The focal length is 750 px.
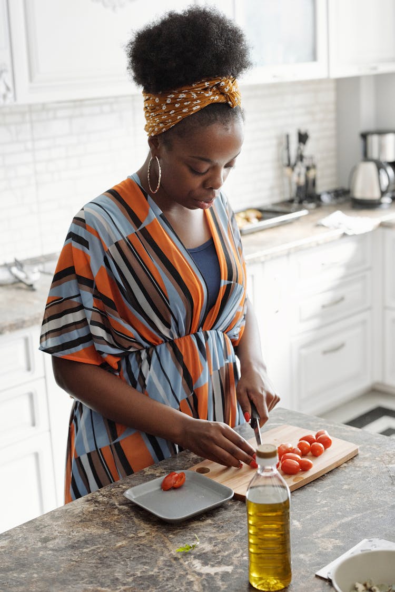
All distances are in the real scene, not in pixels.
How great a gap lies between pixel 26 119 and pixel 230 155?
1768 mm

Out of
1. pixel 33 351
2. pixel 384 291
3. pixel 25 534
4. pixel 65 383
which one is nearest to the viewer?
pixel 25 534

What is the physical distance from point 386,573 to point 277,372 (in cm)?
251

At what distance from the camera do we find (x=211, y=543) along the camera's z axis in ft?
3.96

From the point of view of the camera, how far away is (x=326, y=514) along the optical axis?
128 cm

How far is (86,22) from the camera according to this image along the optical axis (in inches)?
108

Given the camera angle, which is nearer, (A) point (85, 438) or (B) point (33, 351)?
(A) point (85, 438)

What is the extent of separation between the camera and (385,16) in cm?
412

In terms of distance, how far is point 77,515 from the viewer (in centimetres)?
132

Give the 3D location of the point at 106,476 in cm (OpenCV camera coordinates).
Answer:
(-19, 38, 158)

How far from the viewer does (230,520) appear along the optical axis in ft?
4.21

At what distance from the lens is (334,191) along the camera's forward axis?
14.6 feet

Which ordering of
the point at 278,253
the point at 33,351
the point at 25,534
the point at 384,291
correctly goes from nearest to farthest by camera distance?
the point at 25,534 → the point at 33,351 → the point at 278,253 → the point at 384,291

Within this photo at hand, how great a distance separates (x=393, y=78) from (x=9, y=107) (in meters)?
2.46

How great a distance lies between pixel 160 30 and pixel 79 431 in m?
0.84

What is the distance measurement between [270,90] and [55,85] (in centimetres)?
169

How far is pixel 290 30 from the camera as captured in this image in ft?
11.9

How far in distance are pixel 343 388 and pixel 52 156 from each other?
6.37 feet

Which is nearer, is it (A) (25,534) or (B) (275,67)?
(A) (25,534)

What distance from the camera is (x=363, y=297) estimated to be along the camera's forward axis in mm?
3998

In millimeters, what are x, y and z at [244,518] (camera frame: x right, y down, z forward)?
(80, 380, 1288)

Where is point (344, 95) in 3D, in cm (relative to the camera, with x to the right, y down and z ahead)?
(88, -120, 450)

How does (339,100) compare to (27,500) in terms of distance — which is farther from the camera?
(339,100)
